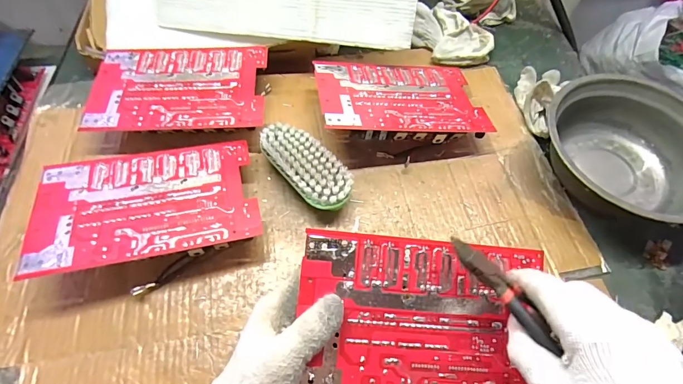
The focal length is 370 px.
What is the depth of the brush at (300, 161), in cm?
41.3
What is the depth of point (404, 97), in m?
0.43
